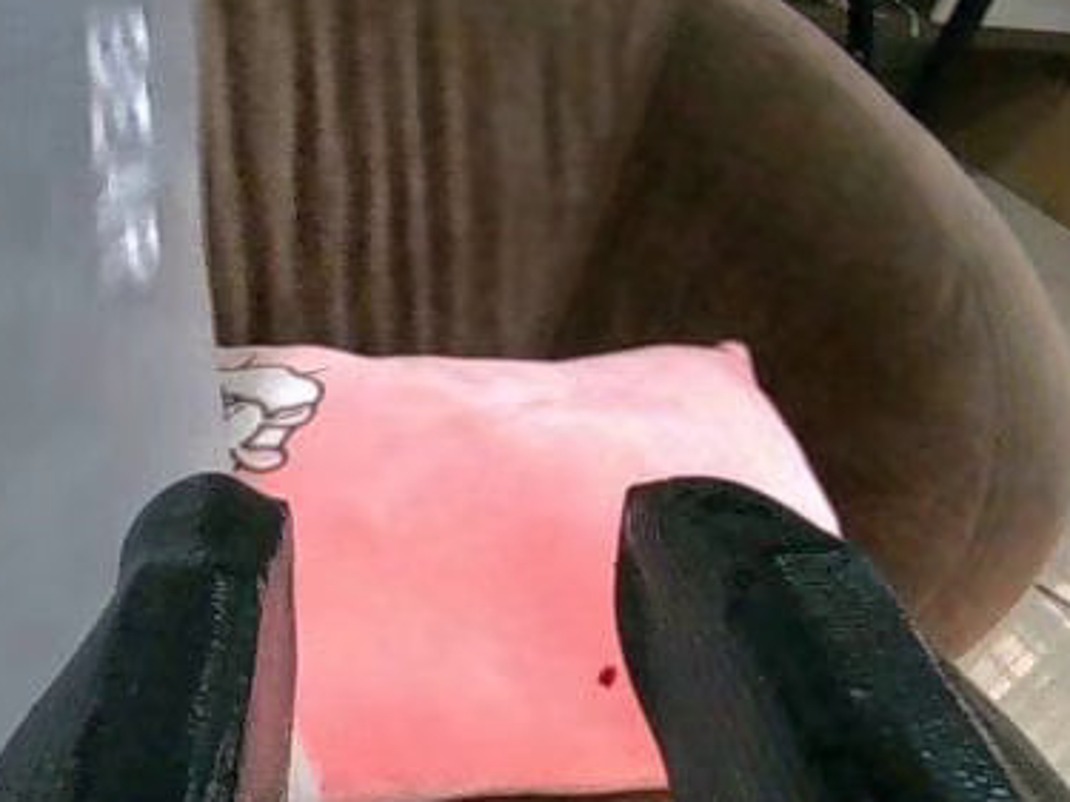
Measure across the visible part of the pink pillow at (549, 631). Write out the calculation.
True size ≈ 19.1 cm
Edges: (518, 364), (568, 792)
Apparent size = √((568 − 518)² + (792 − 364)²) = 431 px
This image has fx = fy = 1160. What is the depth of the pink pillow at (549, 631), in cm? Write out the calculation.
Distance from the camera = focal length × true size ÷ apparent size = 1160 × 19.1 ÷ 431 = 51.4 cm
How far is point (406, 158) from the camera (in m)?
0.63
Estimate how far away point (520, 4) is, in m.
0.63
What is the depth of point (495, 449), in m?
0.49
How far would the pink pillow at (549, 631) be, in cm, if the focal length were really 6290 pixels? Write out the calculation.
Distance from the camera = focal length × true size ÷ apparent size = 6290 × 19.1 ÷ 431 = 278.7 cm
